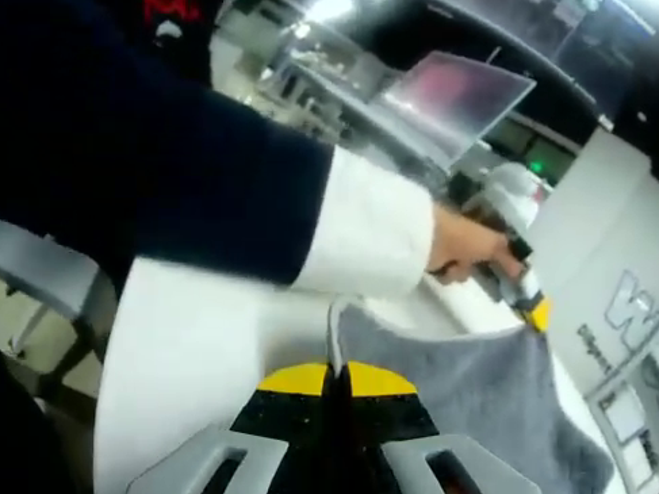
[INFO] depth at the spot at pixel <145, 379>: 0.09 meters
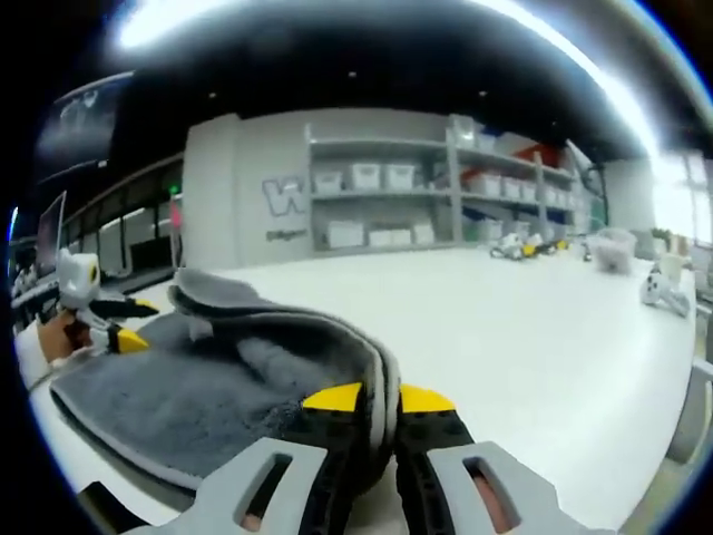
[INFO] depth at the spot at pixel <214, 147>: 2.08 meters
